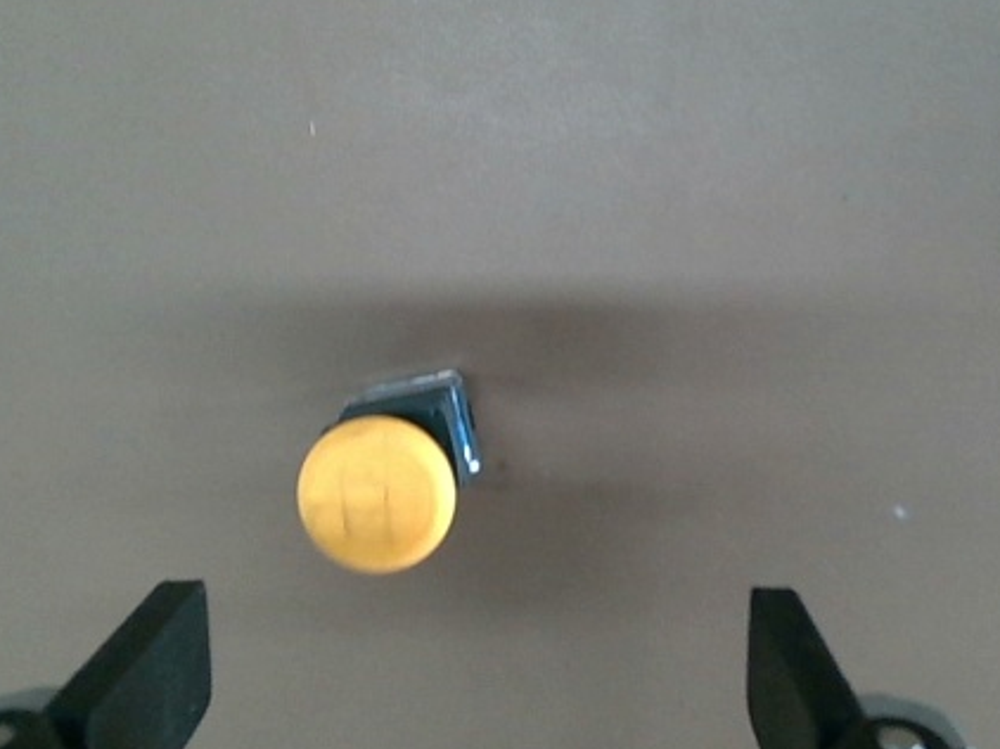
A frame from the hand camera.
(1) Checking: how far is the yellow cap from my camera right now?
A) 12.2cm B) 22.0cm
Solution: B
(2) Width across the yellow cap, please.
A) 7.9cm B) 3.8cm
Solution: B
